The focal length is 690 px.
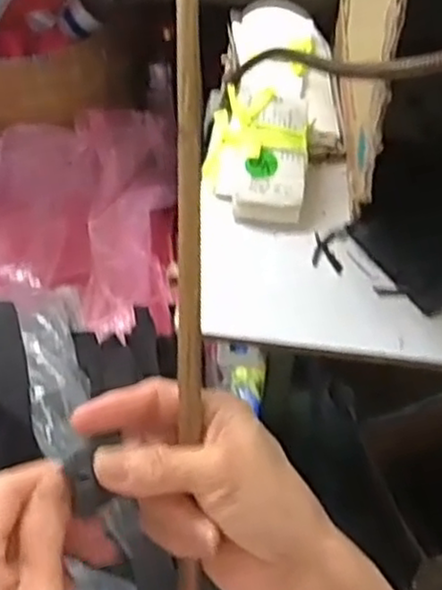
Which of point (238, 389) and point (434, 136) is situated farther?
point (238, 389)

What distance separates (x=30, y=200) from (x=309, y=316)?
1.798 ft

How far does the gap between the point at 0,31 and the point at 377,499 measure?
81.7 centimetres

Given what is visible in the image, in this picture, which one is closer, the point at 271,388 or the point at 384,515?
the point at 271,388

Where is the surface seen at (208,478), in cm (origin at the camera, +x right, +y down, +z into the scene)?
(-0.7, 8.1, 33.5)

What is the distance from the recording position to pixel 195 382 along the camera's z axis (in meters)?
0.360

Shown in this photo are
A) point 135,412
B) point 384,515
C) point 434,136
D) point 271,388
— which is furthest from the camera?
point 384,515

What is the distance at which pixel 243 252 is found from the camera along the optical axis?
592 millimetres

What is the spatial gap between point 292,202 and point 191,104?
258 mm

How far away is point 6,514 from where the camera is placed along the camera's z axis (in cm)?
32.3

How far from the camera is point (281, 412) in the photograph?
0.803 metres

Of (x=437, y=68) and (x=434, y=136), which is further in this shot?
(x=434, y=136)

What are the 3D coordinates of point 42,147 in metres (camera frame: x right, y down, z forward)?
(-0.256, -0.213, 0.953)

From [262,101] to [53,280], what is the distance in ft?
1.568

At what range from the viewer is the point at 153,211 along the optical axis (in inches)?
33.84

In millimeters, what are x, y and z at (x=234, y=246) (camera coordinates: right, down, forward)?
(11, -44, 595)

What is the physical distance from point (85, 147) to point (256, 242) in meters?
0.439

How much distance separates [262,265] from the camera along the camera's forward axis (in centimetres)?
58.8

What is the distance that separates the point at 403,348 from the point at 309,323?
7.3 cm

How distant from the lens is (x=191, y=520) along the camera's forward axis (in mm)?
341

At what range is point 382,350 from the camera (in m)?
0.541

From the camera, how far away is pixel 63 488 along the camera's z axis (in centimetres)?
34.1

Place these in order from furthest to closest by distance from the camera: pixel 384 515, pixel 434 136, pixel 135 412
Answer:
pixel 384 515
pixel 434 136
pixel 135 412
